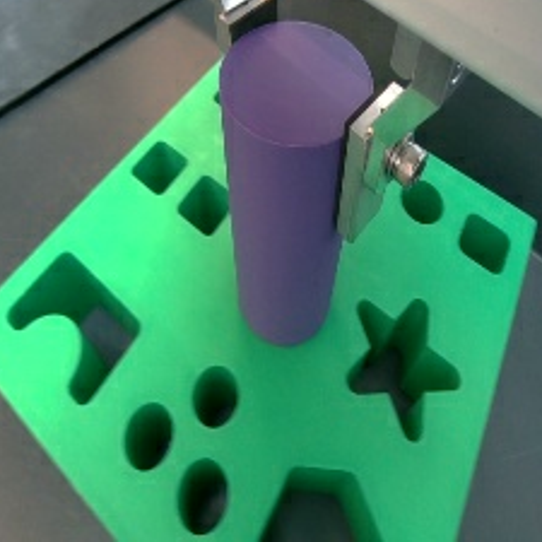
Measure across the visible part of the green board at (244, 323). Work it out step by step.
Physical size ≈ 24.9 cm
Edge pixels: (22, 266), (495, 389)
Size in pixels = √((495 − 22)² + (389 − 266)²) = 489 px
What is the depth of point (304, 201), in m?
0.122
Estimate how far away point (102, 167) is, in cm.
29.8
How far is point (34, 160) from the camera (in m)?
0.298
